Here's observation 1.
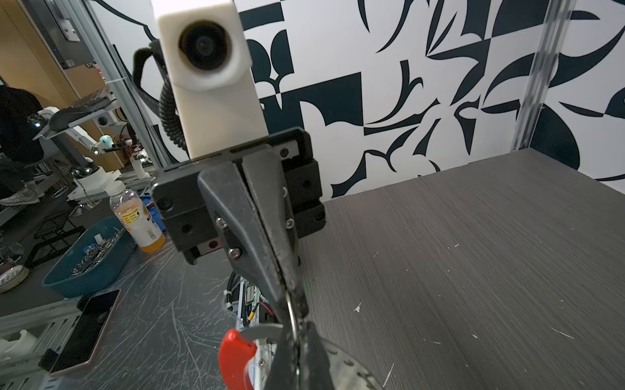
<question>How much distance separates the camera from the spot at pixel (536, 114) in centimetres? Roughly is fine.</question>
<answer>Approximately 75 centimetres.</answer>
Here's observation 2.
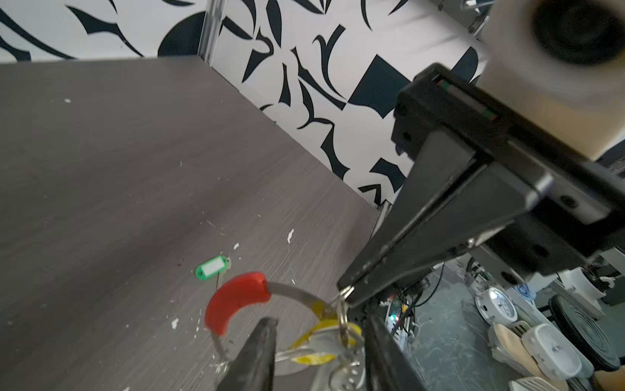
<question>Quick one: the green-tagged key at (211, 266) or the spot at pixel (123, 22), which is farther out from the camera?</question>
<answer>The spot at pixel (123, 22) is more distant.</answer>
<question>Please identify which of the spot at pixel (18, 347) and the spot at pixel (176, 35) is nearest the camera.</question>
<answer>the spot at pixel (18, 347)</answer>
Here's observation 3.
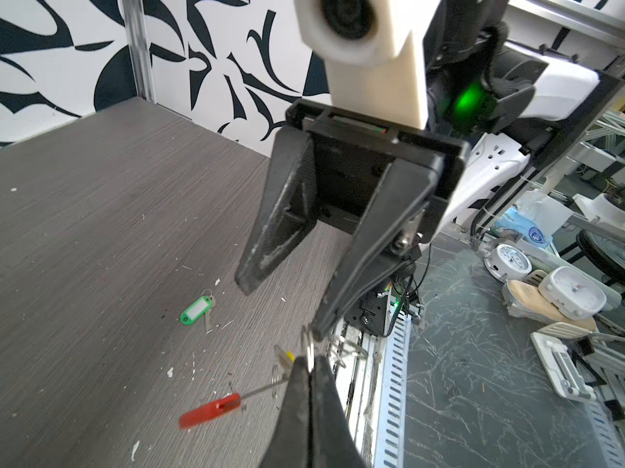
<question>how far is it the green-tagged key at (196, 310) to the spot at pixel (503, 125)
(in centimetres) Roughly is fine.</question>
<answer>Around 43 centimetres.</answer>
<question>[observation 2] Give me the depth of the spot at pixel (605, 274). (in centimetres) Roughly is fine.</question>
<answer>It's about 92 centimetres away.</answer>
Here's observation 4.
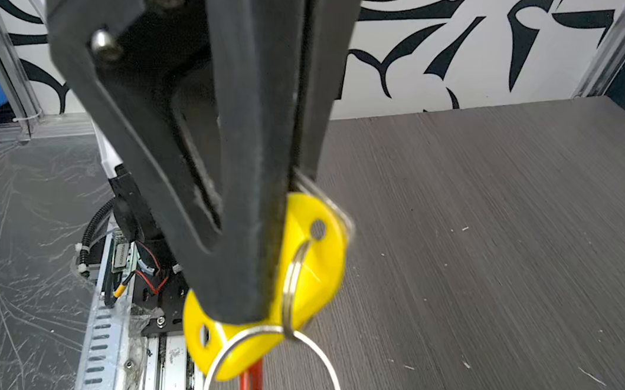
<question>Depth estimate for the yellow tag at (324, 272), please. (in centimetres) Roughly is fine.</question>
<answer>Estimated at 7 centimetres.</answer>
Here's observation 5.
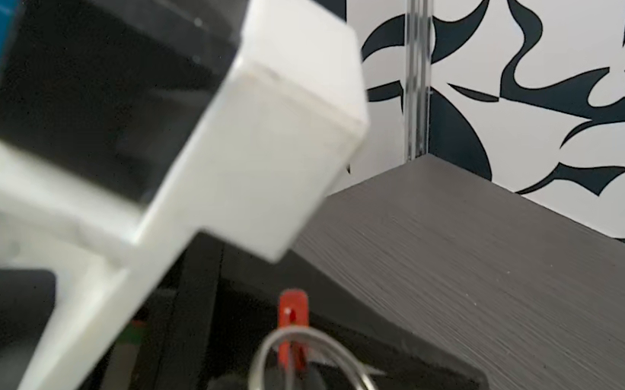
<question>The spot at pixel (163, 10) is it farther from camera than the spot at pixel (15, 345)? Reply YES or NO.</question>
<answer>NO</answer>
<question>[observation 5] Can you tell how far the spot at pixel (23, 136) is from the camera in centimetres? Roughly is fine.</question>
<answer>Maybe 6 centimetres.</answer>
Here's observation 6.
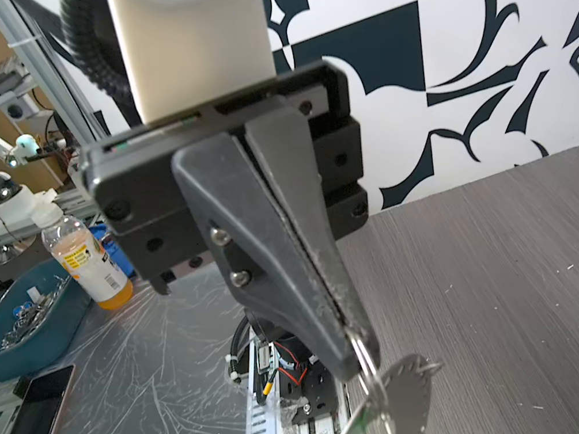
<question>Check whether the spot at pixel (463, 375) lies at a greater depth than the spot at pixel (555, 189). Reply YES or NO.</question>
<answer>NO</answer>
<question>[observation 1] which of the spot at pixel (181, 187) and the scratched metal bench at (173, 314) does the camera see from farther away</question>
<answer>The scratched metal bench at (173, 314) sits farther back.</answer>
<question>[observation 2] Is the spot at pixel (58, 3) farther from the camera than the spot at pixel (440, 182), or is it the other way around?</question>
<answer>The spot at pixel (58, 3) sits farther back.</answer>
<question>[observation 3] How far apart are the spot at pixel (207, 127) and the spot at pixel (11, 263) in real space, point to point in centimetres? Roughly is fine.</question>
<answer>About 57 centimetres, straight-line.</answer>
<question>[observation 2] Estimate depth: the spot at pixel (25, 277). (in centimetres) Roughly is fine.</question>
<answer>Its depth is about 29 centimetres.</answer>
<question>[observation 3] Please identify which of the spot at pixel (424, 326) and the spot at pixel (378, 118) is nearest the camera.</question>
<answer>The spot at pixel (378, 118).</answer>
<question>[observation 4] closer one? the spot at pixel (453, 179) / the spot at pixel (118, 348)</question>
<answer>the spot at pixel (118, 348)</answer>
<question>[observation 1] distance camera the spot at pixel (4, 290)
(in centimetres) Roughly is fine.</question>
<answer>I'd say 183 centimetres.</answer>
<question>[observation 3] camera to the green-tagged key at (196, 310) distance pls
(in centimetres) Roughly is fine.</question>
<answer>Roughly 40 centimetres from the viewpoint.</answer>
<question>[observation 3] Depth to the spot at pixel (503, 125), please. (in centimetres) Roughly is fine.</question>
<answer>The depth is 22 centimetres.</answer>
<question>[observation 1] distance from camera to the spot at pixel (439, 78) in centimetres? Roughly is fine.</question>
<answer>Around 68 centimetres.</answer>
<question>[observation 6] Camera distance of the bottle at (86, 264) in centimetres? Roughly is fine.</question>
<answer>Its depth is about 70 centimetres.</answer>
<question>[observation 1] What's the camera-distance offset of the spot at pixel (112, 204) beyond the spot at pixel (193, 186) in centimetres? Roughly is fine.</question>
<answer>The gap is 46 centimetres.</answer>
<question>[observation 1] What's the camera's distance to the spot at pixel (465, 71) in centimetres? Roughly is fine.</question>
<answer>I'd say 68 centimetres.</answer>
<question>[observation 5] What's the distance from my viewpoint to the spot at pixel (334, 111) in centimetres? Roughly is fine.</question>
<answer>The depth is 6 centimetres.</answer>
